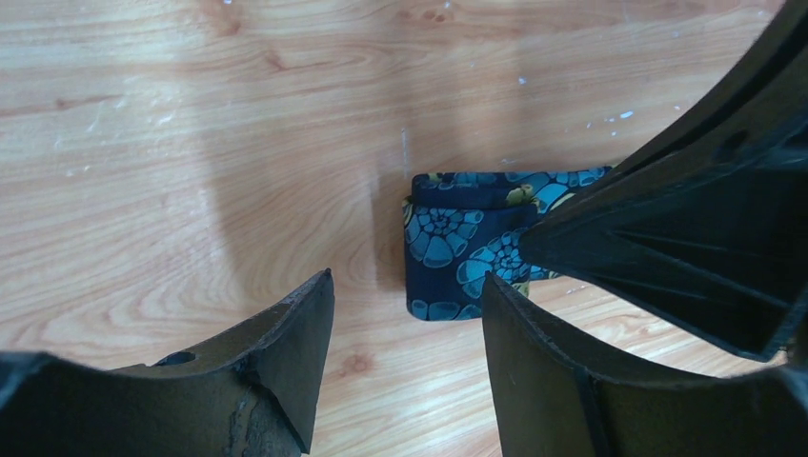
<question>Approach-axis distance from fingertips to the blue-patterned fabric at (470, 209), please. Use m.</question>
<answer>0.027 m from the fingertips.</answer>
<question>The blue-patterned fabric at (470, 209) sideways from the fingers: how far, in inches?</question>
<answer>0.9 in right or so.</answer>
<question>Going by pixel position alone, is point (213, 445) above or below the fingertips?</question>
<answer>Point (213, 445) appears below the fingertips in the camera image.</answer>
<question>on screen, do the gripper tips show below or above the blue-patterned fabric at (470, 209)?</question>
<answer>In the shot, the gripper tips are below the blue-patterned fabric at (470, 209).</answer>
